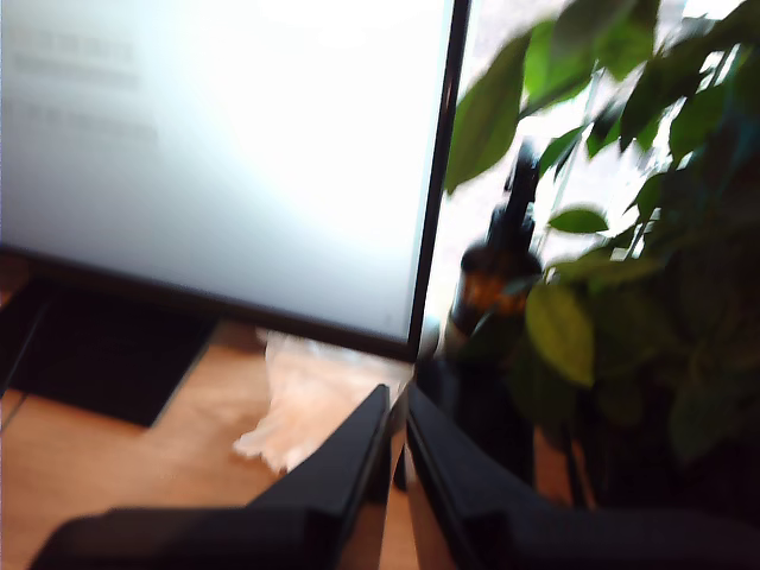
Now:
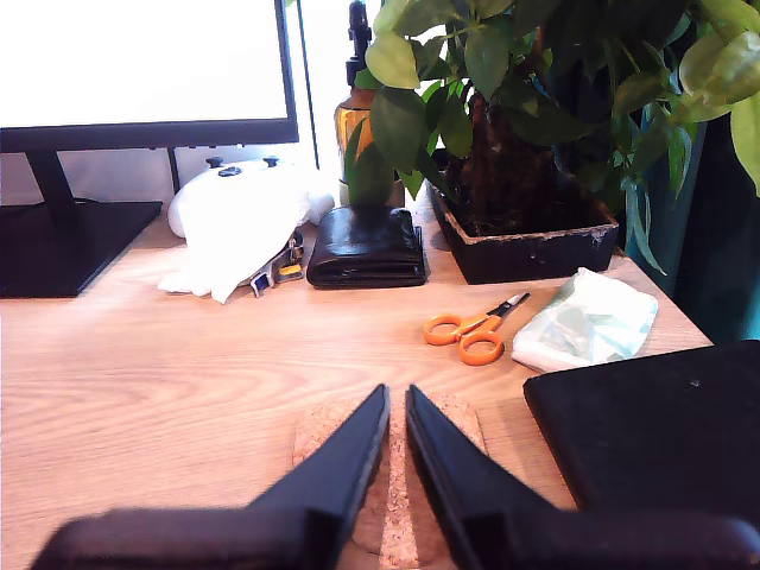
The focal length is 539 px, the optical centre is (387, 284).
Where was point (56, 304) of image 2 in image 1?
[126, 437]
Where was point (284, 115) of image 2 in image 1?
[404, 337]
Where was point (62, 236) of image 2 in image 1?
[144, 308]
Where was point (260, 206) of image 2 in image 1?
[356, 377]
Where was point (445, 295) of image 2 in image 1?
hidden
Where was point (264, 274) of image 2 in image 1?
hidden
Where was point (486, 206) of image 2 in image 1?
[622, 461]
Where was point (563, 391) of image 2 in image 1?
out of view
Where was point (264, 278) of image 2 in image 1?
hidden
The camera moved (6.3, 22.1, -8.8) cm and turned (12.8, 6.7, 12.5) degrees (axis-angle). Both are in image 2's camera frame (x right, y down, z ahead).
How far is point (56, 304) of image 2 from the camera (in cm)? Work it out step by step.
Match in image 1: (126, 437)
Lens distortion: small
Corrected for the turn = (126, 437) rotated by (-12.8, -6.7, -12.5) degrees = (70, 668)
Shift in y = 668 - 304 = 364 px
Pixels from centre = 668 - 284 = 384 px
Depth = (focal length * move down - pixels from centre * move ahead) / shift = (539 * 22.1 - 384 * (-8.8)) / 364 = (11911.9 - (-3379.2)) / 364 = 15291.1 / 364 = 42.0 cm
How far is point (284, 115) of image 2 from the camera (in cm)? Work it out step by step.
Match in image 1: (404, 337)
Lens distortion: small
Corrected for the turn = (404, 337) rotated by (-12.8, -6.7, -12.5) degrees = (366, 465)
Shift in y = 465 - 115 = 350 px
Pixels from centre = 465 - 284 = 181 px
Depth = (focal length * move down - pixels from centre * move ahead) / shift = (539 * 22.1 - 181 * (-8.8)) / 350 = (11911.9 - (-1592.8)) / 350 = 13504.7 / 350 = 38.6 cm
